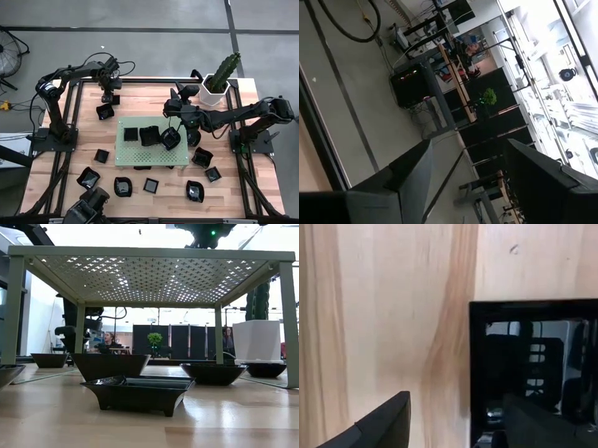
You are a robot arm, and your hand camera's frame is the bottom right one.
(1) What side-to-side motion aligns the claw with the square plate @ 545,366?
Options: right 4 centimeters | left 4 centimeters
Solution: right 4 centimeters
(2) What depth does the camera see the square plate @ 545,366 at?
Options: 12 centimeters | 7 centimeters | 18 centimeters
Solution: 12 centimeters
